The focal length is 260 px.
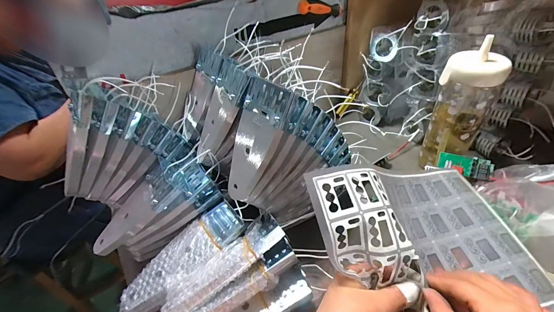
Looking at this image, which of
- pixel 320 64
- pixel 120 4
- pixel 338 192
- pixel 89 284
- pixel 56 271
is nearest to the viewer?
pixel 338 192

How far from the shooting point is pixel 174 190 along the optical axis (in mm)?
362

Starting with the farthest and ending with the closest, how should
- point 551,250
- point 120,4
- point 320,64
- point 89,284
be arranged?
point 89,284, point 320,64, point 120,4, point 551,250

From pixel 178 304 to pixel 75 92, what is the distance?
0.945 ft

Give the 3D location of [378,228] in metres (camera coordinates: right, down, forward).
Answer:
(0.095, 0.068, 0.247)

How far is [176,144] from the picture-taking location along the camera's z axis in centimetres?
41.8

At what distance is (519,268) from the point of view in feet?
0.928

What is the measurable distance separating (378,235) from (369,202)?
0.102ft

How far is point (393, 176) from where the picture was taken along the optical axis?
0.330m

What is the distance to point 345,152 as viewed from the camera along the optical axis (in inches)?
15.80

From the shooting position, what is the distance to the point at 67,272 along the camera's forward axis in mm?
1062

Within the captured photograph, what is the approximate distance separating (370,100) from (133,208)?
522 mm

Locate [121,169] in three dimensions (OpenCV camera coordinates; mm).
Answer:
(-225, 19, 382)

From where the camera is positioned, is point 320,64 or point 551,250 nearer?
point 551,250

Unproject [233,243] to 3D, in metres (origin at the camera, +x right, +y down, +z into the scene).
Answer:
(-0.060, 0.121, 0.365)

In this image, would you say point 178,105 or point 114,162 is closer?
point 114,162

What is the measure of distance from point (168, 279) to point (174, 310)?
44 mm

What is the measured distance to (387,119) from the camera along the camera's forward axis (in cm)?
62.5

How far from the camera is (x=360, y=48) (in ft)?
2.021

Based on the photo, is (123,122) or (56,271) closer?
(123,122)

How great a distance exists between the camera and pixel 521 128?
0.496 meters

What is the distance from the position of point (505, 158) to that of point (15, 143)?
38.68 inches

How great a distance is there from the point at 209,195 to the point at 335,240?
22.2cm
